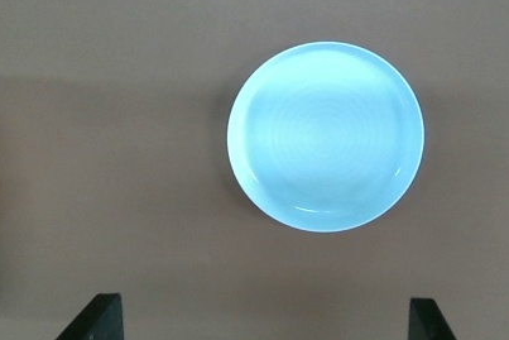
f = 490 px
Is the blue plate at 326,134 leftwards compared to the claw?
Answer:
Nope
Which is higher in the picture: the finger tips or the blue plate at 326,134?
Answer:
The blue plate at 326,134
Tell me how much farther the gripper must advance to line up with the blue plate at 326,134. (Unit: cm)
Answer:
31.3
